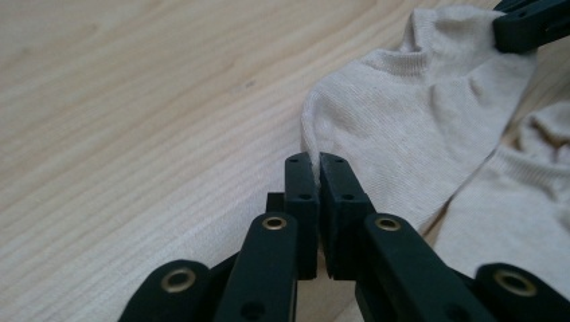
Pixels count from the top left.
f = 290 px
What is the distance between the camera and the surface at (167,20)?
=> 20.3 centimetres
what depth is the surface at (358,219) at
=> 7.7 centimetres
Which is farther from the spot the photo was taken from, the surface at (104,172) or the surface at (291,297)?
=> The surface at (104,172)
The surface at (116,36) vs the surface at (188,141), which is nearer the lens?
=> The surface at (188,141)
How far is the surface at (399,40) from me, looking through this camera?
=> 19.6 centimetres
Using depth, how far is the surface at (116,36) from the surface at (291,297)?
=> 21.0 centimetres
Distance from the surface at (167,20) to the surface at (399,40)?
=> 16.1 centimetres
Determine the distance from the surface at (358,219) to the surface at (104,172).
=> 12.2 centimetres
